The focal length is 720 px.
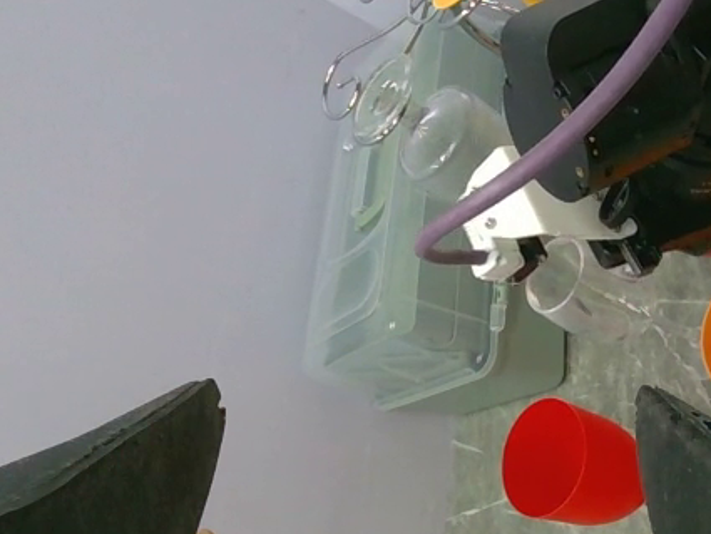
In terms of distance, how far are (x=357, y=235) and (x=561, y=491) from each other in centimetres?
35.9

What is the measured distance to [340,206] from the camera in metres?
0.82

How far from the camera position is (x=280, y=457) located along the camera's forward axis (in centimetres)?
75.6

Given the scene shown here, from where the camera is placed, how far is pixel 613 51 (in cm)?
24.6

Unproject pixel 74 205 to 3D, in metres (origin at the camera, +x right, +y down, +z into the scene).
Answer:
(-0.269, -0.058, 0.747)

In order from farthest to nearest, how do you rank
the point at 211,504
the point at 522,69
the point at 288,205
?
the point at 288,205, the point at 211,504, the point at 522,69

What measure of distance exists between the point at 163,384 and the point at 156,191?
0.662 feet

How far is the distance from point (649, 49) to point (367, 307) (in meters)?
0.48

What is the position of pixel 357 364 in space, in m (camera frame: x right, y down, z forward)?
(0.003, 0.096, 0.718)

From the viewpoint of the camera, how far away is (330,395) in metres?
0.81

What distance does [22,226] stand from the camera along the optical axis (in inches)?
28.31

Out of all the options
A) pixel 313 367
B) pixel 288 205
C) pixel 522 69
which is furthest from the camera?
pixel 288 205

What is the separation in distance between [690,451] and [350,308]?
60.4 cm

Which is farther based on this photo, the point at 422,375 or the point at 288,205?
the point at 288,205

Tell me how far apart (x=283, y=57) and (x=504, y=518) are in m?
0.60

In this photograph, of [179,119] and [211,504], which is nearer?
[211,504]

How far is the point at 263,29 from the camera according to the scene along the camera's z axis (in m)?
0.92

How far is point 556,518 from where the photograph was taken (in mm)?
456

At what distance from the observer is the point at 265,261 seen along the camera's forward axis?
0.82 meters

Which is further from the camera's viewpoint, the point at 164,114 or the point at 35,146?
the point at 164,114

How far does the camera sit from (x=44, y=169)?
0.74m

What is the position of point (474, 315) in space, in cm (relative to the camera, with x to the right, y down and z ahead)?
(11.2, 4.6, 66.8)

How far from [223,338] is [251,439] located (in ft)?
0.35
